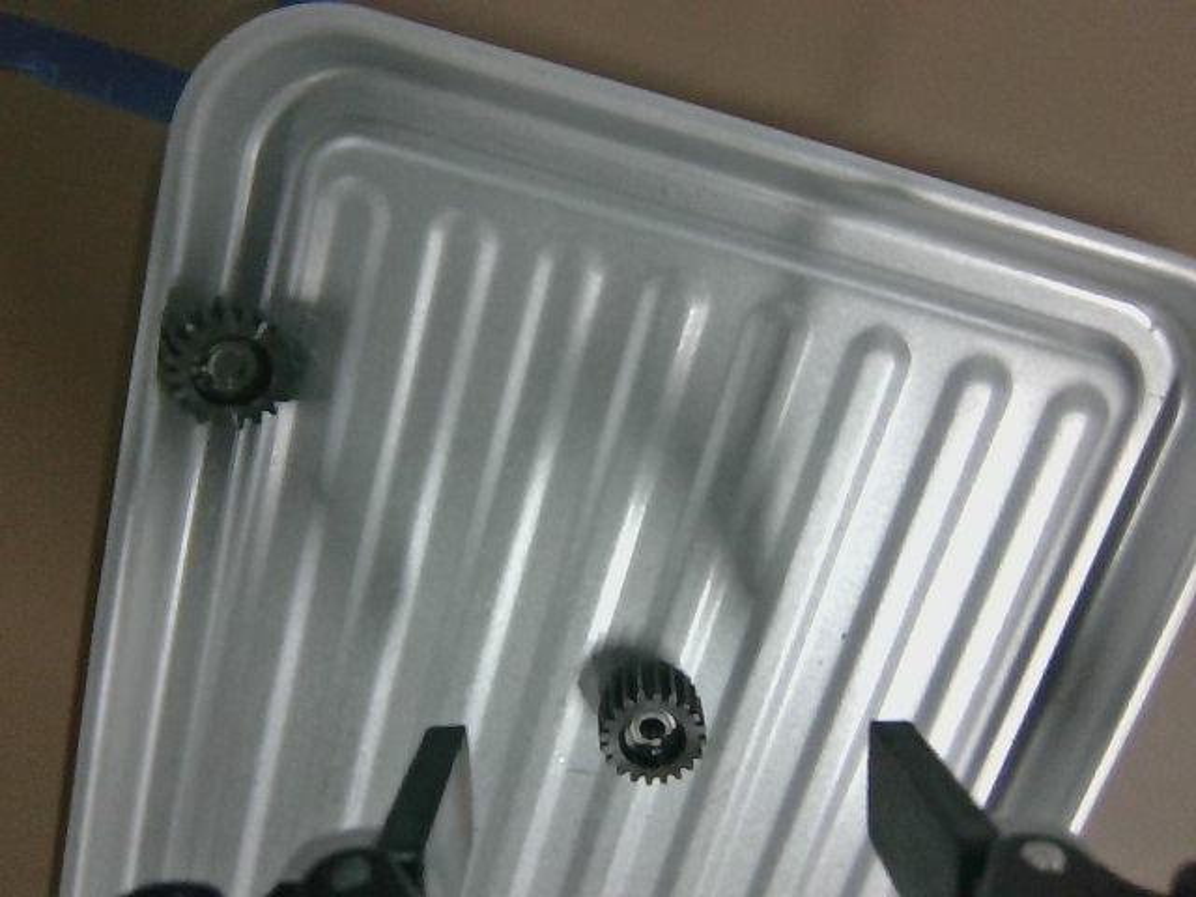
Before I do anything, I need to know how wide the gear at pixel (649, 711) is. Measure in centimeters. 2.1
